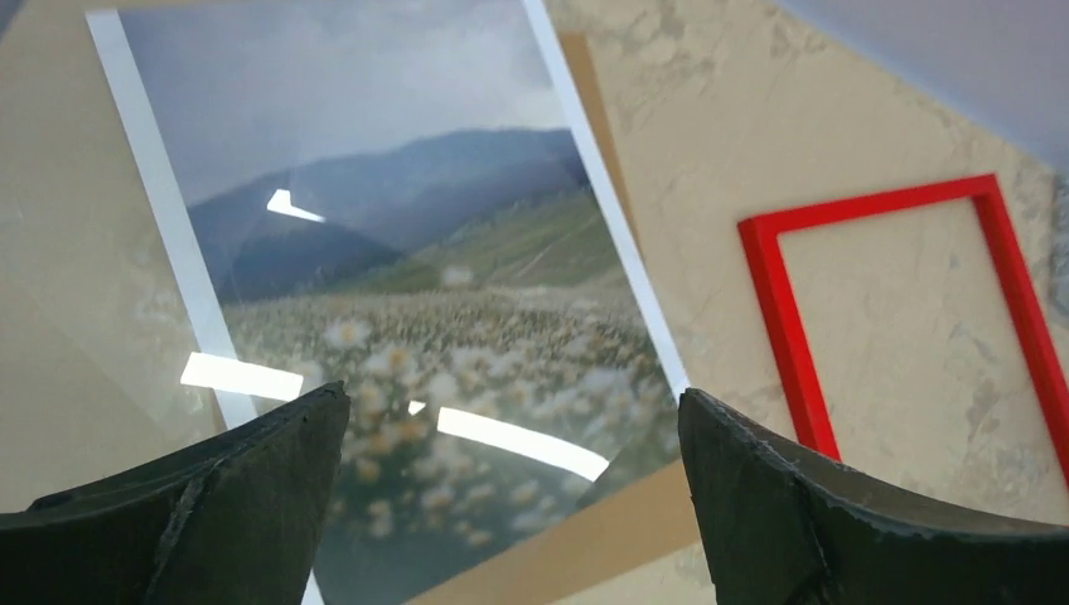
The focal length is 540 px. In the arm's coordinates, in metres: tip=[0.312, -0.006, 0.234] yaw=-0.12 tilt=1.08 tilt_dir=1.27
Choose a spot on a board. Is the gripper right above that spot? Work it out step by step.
Board: at (605, 530)
Where the gripper would land: (420, 411)
Gap right in the image ≈ 0.130 m
Gap up in the image ≈ -0.080 m
Image right, in the arm's axes = (cos(yaw), sin(yaw)) = (cos(-0.12), sin(-0.12)) = (0.993, -0.120)
Image up, in the arm's axes = (-sin(yaw), cos(yaw)) = (0.120, 0.993)
Move = gap right * image right + gap up * image up = 0.130 * (0.993, -0.120) + (-0.080) * (0.120, 0.993) = (0.119, -0.095) m
Target = tip + move = (0.312, -0.006) + (0.119, -0.095) = (0.431, -0.101) m
Length of the move = sqrt(0.119^2 + (-0.095)^2) = 0.152 m
Lined up (within 0.02 m)? 0.152 >= 0.02, so no
